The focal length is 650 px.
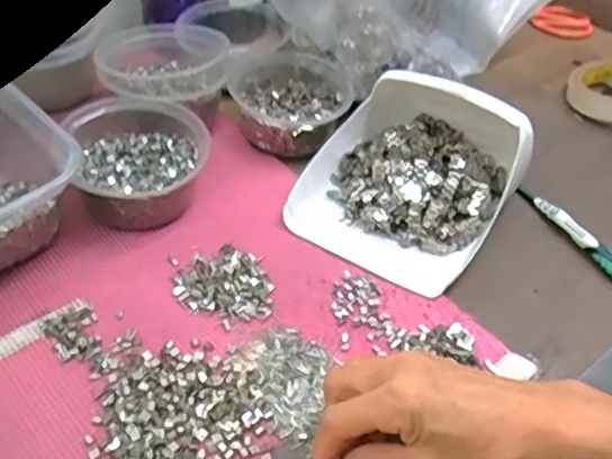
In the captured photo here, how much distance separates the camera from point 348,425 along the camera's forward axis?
34.2cm

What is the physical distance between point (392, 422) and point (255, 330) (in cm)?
14.7

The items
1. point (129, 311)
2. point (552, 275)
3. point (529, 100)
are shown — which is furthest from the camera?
point (529, 100)

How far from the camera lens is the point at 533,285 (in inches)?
20.13

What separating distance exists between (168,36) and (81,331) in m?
0.32

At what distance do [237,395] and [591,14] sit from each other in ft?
2.28

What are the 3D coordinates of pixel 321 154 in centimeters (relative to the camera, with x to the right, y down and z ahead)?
(1.3, -6.3, 55.3)

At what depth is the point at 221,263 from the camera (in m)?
0.48

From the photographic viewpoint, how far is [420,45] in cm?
65.7

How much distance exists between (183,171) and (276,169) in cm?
10.3

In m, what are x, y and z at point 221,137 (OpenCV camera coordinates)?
(-0.078, -0.085, 0.601)

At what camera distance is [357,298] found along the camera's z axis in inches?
18.63

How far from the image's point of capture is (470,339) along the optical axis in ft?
1.47

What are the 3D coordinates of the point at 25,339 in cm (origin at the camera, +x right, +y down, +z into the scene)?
(-18.8, 7.4, 43.7)

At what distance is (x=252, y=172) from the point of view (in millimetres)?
568

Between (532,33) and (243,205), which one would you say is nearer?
(243,205)

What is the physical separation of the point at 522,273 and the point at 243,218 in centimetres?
22.7

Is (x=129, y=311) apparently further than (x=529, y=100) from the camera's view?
No

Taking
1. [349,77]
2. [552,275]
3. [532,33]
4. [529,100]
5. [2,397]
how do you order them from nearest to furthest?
[2,397] → [552,275] → [349,77] → [529,100] → [532,33]

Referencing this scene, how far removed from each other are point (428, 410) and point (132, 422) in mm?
178

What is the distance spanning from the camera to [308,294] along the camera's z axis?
476mm

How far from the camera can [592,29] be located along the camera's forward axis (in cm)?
80.9

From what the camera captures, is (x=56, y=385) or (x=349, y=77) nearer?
(x=56, y=385)
